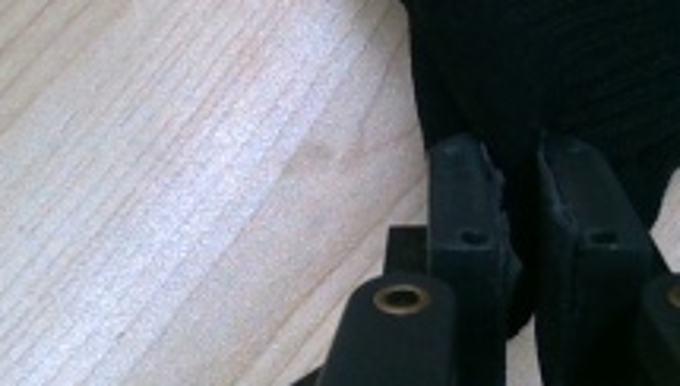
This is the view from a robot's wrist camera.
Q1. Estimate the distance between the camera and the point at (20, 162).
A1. 145 mm.

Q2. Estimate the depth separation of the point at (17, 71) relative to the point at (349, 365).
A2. 84 mm.

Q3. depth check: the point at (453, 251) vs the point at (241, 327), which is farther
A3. The point at (241, 327).

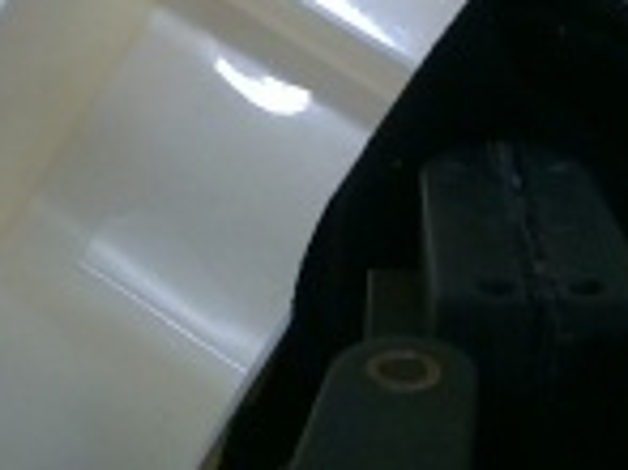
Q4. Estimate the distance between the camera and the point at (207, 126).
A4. 174 mm.

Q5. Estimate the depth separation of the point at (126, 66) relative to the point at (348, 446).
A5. 113 mm.

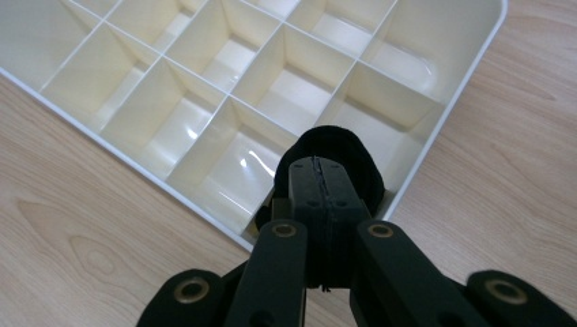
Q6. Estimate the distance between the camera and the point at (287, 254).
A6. 63 mm.

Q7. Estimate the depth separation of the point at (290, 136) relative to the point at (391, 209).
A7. 52 mm.

